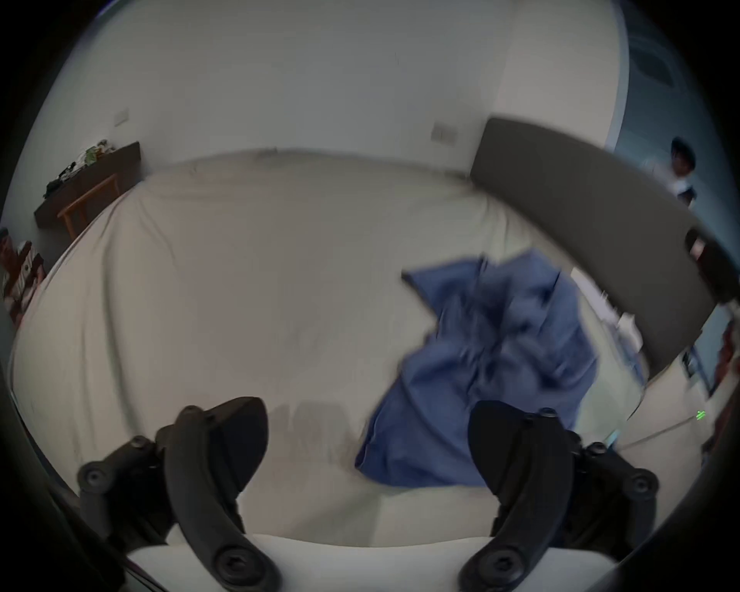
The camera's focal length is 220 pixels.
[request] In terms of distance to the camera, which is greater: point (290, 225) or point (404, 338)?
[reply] point (290, 225)
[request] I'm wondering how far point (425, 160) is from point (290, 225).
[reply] 1067 millimeters
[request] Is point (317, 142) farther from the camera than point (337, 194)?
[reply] yes
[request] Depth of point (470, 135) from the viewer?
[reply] 1059 millimeters
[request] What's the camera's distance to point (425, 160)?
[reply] 1081 millimeters
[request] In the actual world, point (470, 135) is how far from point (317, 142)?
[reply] 950 millimeters
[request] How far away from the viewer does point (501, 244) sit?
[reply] 491 millimeters
